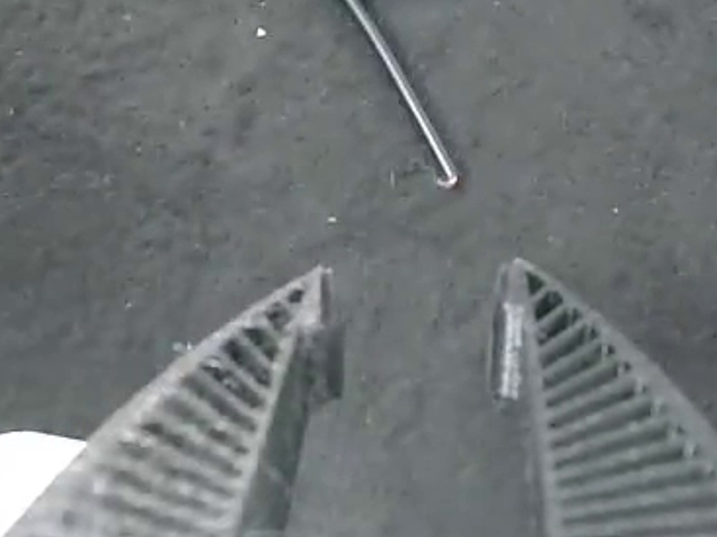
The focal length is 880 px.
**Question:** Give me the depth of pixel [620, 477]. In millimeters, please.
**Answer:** Around 93 mm.

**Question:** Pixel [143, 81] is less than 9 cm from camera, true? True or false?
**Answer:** False.

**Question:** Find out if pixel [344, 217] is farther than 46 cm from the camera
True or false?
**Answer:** False.

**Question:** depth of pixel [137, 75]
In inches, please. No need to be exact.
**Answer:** Estimated at 8 in.

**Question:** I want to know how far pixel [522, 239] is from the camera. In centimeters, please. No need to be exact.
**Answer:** 18 cm, roughly.

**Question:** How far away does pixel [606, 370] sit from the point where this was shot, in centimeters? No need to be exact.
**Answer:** Close to 11 cm.

